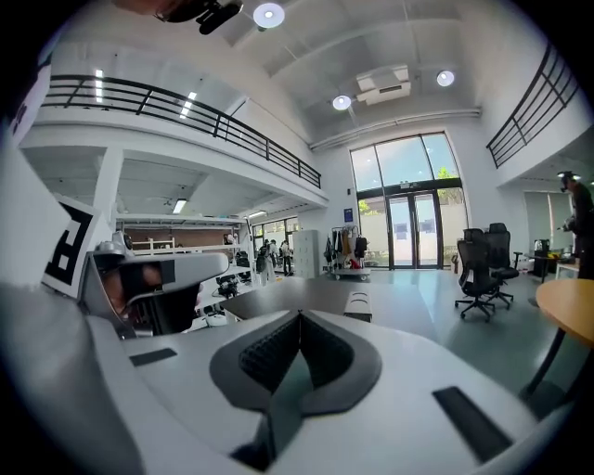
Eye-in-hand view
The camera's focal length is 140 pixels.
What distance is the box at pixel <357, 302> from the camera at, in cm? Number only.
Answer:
66.7
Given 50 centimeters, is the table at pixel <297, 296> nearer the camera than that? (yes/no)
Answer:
No.
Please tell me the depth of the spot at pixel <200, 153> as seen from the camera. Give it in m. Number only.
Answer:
1.682
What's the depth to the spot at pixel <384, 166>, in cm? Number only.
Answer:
414.6
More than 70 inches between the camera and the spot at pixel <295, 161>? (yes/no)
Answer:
Yes.
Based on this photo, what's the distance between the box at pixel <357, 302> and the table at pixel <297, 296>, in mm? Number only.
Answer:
517
